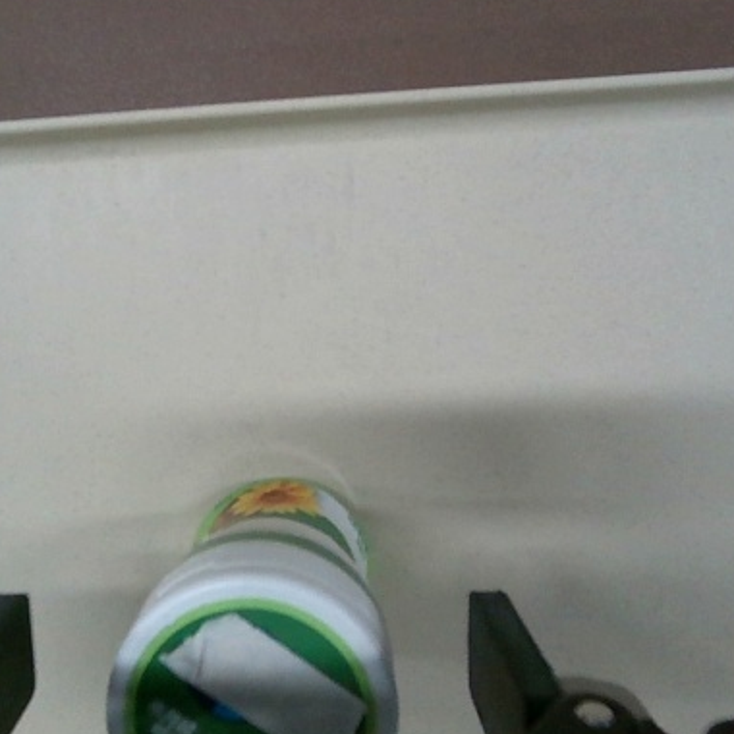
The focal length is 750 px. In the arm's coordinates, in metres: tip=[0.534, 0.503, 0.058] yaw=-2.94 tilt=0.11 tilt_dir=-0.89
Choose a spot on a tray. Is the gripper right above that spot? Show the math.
Tray: pixel (582, 323)
Spot straight below the gripper: (253, 598)
Gap right in the image ~ 0.088 m
Gap up in the image ~ 0.056 m
Image right, in the arm's axes = (cos(yaw), sin(yaw)) = (cos(-2.94), sin(-2.94)) = (-0.980, -0.200)
Image up, in the arm's axes = (-sin(yaw), cos(yaw)) = (0.200, -0.980)
Move = gap right * image right + gap up * image up = 0.088 * (-0.980, -0.200) + 0.056 * (0.200, -0.980) = (-0.075, -0.072) m
Target = tip + move = (0.534, 0.503) + (-0.075, -0.072) = (0.459, 0.431) m
Length of the move = sqrt((-0.075)**2 + (-0.072)**2) = 0.104 m
Lined up (within 0.02 m)? 0.104 >= 0.02, so no
